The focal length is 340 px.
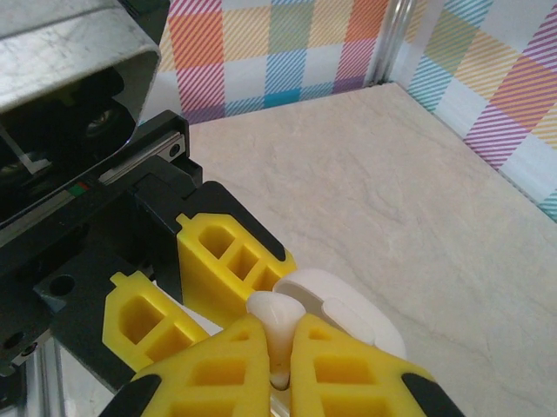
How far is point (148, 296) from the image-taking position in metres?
0.095

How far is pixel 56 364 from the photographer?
1.170 feet

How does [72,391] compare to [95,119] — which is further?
[72,391]

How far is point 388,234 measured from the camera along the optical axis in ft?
1.625

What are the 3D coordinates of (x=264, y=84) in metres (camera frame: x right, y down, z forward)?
(-0.021, -0.253, 0.690)

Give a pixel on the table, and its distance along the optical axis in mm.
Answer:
(392, 199), 539 mm

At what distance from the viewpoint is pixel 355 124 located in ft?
2.133

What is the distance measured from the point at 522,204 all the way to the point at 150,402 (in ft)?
2.164

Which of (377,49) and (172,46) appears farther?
(377,49)

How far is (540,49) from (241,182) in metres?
0.490

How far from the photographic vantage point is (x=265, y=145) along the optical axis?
59.4 centimetres

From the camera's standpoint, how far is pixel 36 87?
0.158ft

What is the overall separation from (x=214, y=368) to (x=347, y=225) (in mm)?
445

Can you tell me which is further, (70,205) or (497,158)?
(497,158)

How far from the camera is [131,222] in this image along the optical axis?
119mm

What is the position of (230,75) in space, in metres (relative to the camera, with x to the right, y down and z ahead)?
(-0.083, -0.253, 0.640)

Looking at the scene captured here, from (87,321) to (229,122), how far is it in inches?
22.43

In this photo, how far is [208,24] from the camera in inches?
21.71
